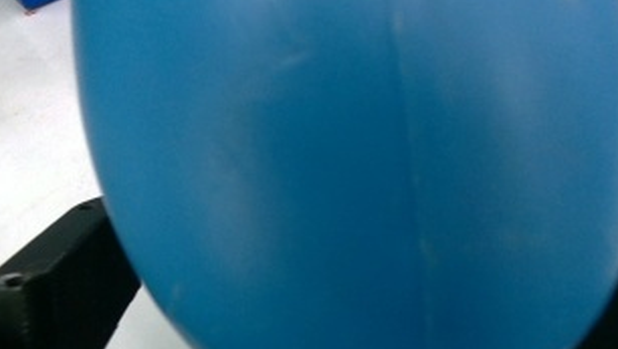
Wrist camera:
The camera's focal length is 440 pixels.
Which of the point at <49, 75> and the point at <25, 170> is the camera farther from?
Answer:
the point at <49, 75>
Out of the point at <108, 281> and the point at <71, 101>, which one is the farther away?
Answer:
the point at <71, 101>
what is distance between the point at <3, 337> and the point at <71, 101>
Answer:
0.267 m
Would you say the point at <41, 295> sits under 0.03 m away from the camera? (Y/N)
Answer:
N
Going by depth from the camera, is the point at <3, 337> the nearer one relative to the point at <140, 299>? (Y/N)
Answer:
Y
